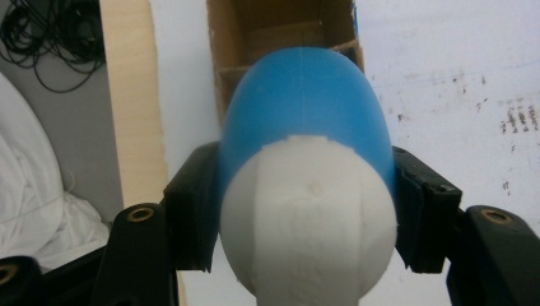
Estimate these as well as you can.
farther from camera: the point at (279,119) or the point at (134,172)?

The point at (134,172)

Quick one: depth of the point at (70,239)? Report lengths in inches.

43.1in

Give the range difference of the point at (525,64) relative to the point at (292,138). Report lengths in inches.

9.7in

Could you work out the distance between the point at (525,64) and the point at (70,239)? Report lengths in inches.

55.6in

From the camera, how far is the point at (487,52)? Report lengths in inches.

12.6in

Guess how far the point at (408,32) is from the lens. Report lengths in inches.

13.0in

